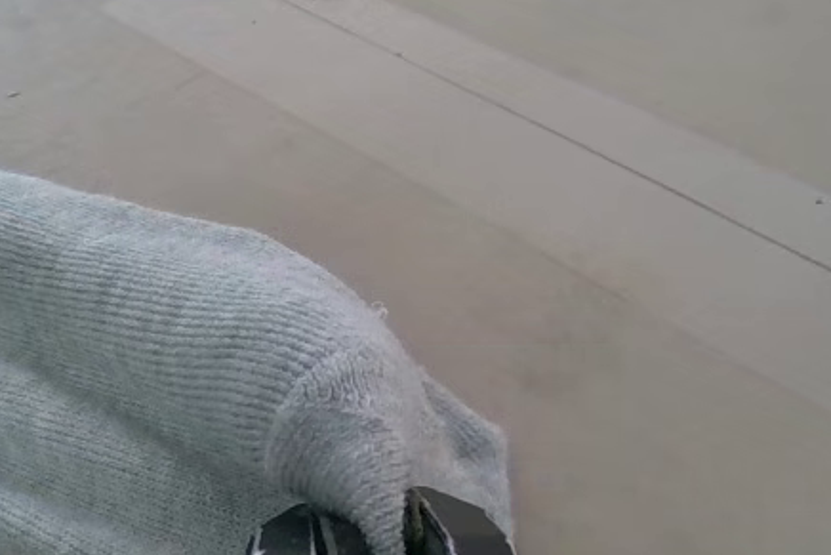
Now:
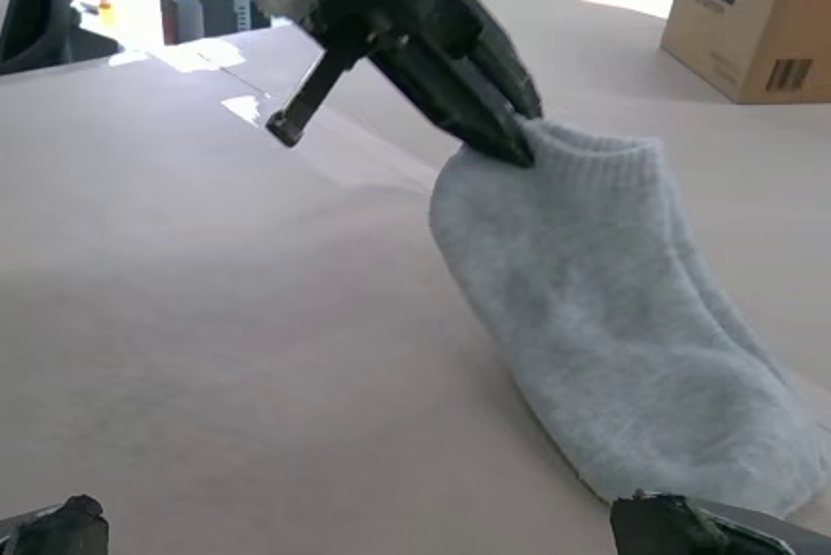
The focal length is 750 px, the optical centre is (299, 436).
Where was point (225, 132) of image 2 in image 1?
out of view
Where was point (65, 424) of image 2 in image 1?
out of view
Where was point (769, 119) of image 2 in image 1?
out of view
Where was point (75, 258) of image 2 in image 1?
out of view
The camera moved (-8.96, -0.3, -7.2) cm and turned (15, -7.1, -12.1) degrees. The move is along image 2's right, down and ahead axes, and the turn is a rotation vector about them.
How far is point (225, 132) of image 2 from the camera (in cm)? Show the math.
Match in image 1: out of view, so can't triangulate
Estimated depth ≈ 49.0 cm
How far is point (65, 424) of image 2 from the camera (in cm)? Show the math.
Match in image 1: out of view, so can't triangulate
Estimated depth ≈ 27.7 cm
